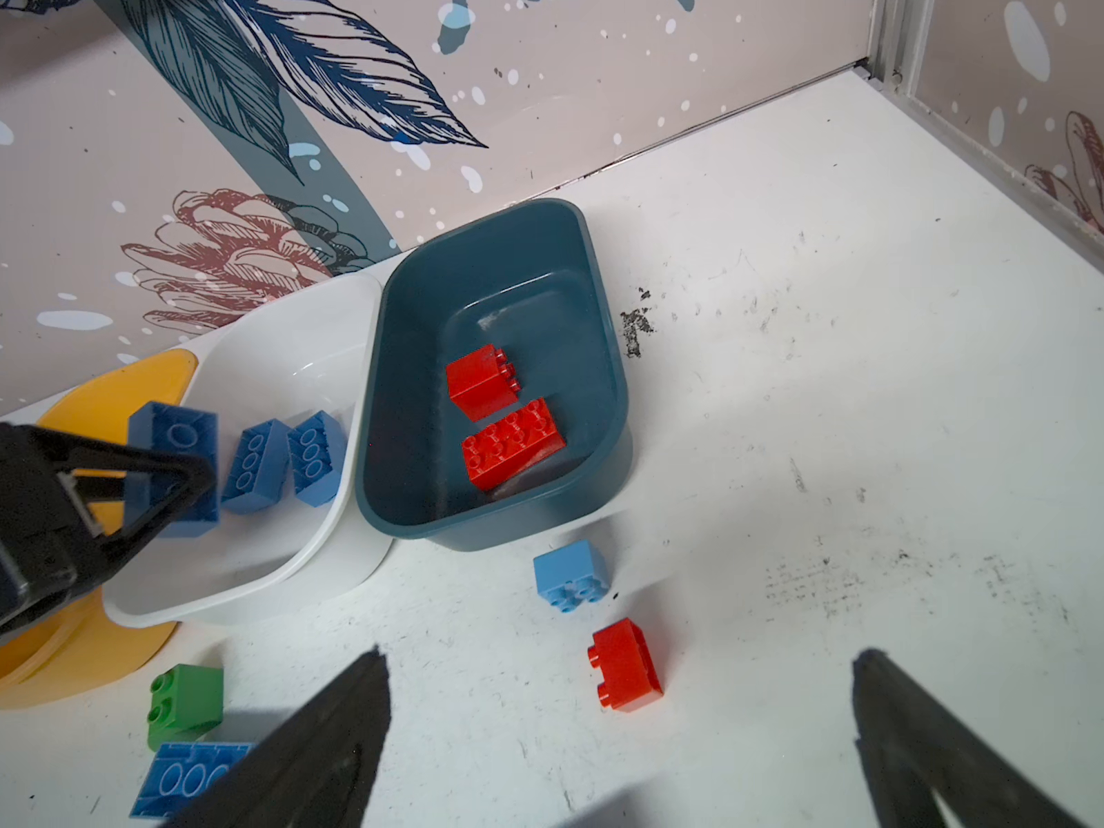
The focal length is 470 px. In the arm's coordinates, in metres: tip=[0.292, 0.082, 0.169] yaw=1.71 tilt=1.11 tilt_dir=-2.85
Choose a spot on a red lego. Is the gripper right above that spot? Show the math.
Red lego: at (631, 688)
Where the gripper would land: (715, 720)
Error right in the image ≈ -0.032 m
Error up in the image ≈ 0.012 m
Image right, in the arm's axes = (cos(yaw), sin(yaw)) = (cos(1.71), sin(1.71)) = (-0.139, 0.990)
Image up, in the arm's axes = (-sin(yaw), cos(yaw)) = (-0.990, -0.139)
Move = error right × image right + error up × image up = -0.032 × (-0.139, 0.990) + 0.012 × (-0.990, -0.139) = (-0.007, -0.033) m
Goal = tip + move = (0.292, 0.082) + (-0.007, -0.033) = (0.285, 0.049) m
Length of the move = √((-0.007)² + (-0.033)²) = 0.034 m
Lined up (within 0.02 m)? 0.034 ≥ 0.02, so no
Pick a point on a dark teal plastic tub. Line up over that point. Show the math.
Dark teal plastic tub: at (501, 283)
Where the gripper would land: (715, 720)
Error right in the image ≈ -0.144 m
Error up in the image ≈ 0.307 m
Image right, in the arm's axes = (cos(yaw), sin(yaw)) = (cos(1.71), sin(1.71)) = (-0.139, 0.990)
Image up, in the arm's axes = (-sin(yaw), cos(yaw)) = (-0.990, -0.139)
Move = error right × image right + error up × image up = -0.144 × (-0.139, 0.990) + 0.307 × (-0.990, -0.139) = (-0.284, -0.185) m
Goal = tip + move = (0.292, 0.082) + (-0.284, -0.185) = (0.008, -0.103) m
Length of the move = √((-0.284)² + (-0.185)²) = 0.339 m
Lined up before the move (within 0.02 m)? 0.339 ≥ 0.02, so no
